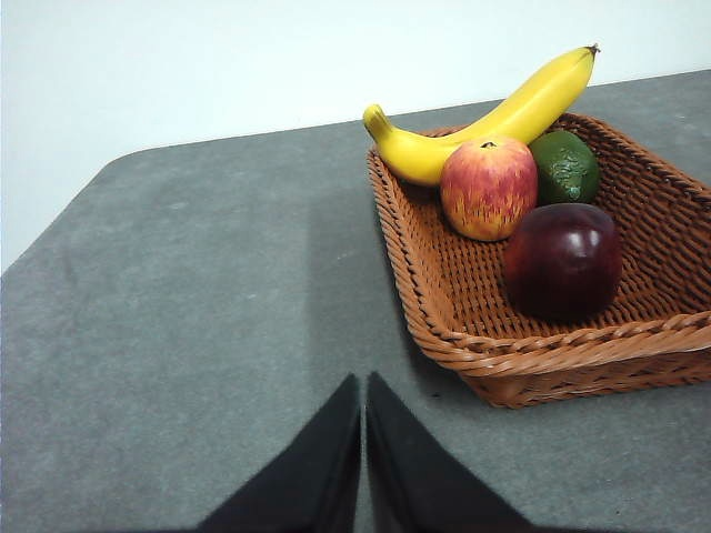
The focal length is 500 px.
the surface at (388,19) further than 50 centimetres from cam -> yes
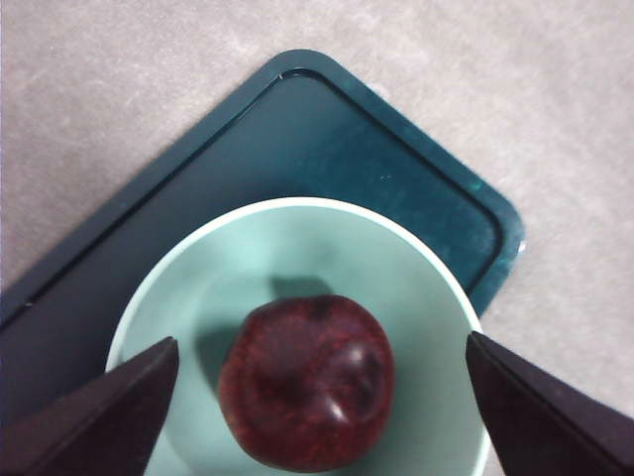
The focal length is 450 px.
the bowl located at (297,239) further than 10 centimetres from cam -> yes
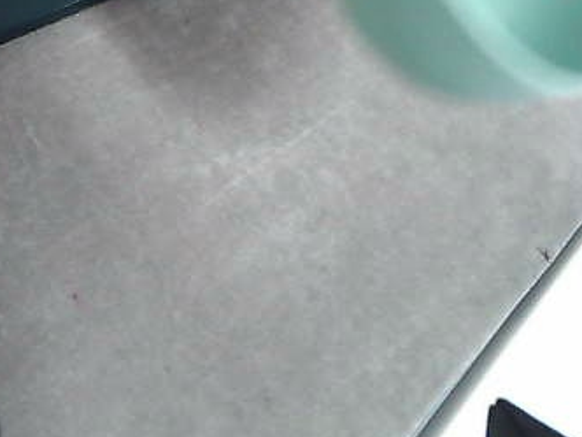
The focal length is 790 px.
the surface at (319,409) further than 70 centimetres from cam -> no
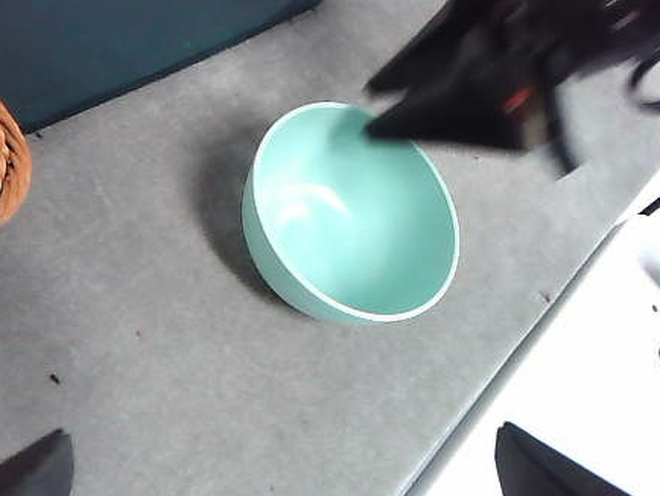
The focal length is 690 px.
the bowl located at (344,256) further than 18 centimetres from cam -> yes
